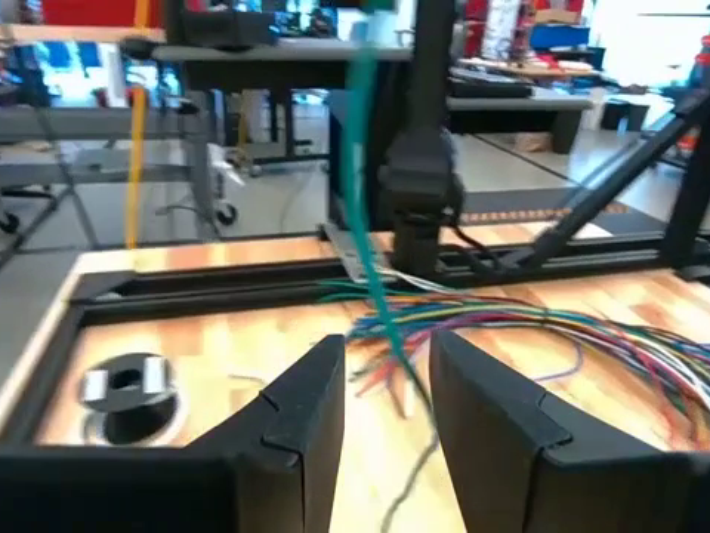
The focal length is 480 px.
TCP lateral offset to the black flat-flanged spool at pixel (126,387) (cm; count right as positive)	-18
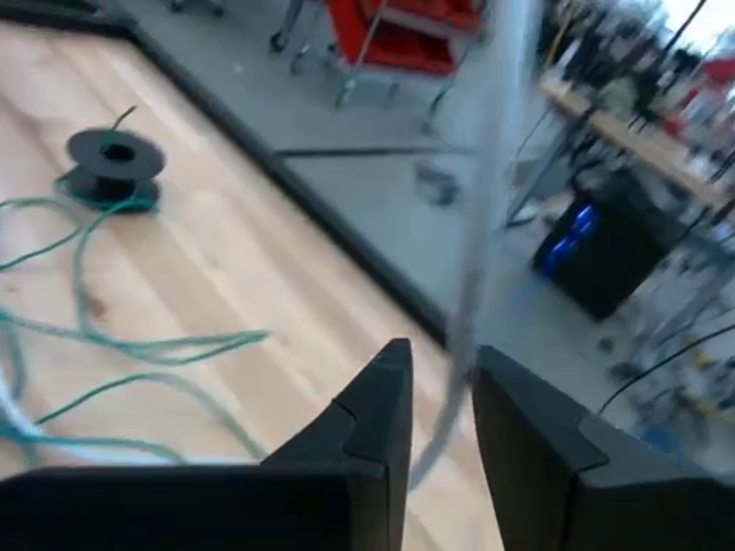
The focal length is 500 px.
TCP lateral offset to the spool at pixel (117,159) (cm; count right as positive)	-23
